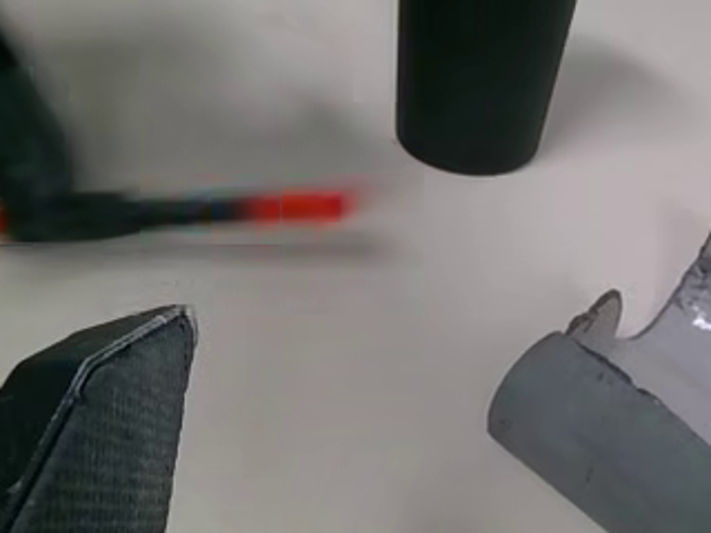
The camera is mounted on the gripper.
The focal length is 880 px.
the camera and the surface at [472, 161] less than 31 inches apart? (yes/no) Yes.
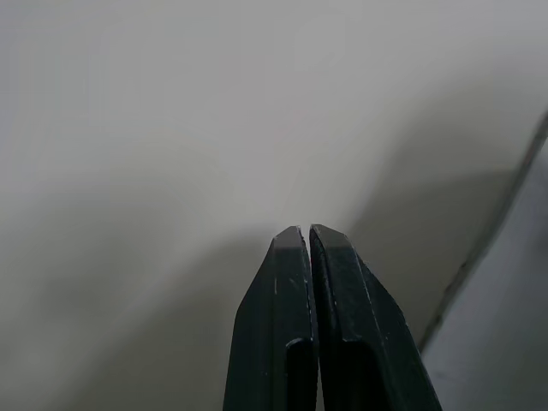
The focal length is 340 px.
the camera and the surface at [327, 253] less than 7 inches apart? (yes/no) Yes.
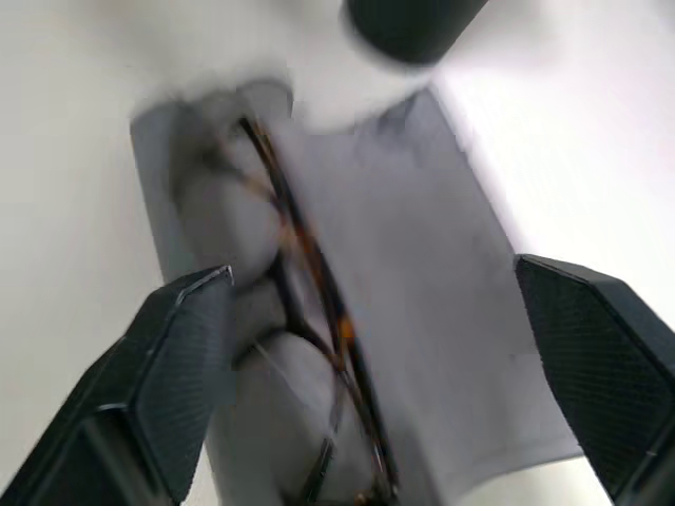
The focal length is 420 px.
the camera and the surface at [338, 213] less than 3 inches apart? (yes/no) No.
